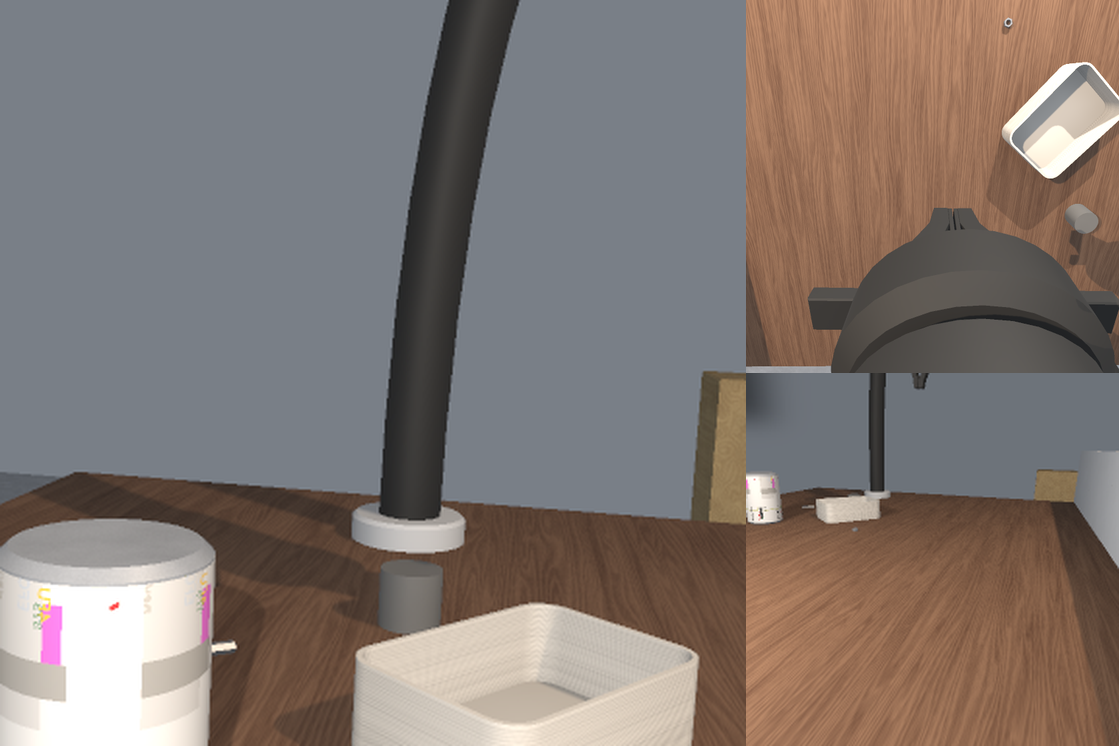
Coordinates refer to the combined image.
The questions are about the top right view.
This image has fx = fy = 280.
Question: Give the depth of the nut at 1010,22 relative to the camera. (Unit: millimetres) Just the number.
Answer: 372

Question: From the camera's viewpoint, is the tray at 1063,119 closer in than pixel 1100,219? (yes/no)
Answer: yes

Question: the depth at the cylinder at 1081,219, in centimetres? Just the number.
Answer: 44.5

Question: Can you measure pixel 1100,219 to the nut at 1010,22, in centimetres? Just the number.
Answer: 34.7

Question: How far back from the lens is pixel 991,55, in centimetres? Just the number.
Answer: 38.9

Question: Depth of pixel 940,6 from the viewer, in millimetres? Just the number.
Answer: 367

